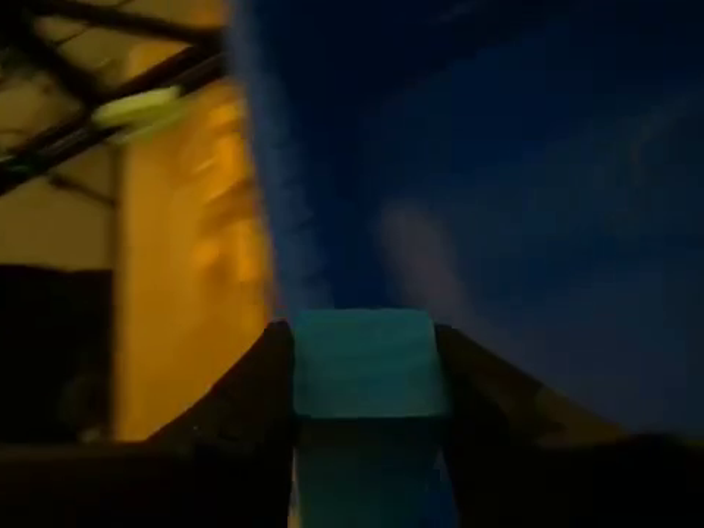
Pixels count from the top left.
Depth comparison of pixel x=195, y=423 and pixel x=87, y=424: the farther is pixel x=87, y=424.
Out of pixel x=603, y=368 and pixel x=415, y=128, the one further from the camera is pixel x=415, y=128.
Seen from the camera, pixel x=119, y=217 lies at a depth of 62.2 centimeters.
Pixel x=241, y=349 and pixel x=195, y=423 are 42.3 centimeters apart.
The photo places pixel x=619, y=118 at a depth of 42.4 centimeters.
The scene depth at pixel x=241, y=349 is 47.0 centimeters.
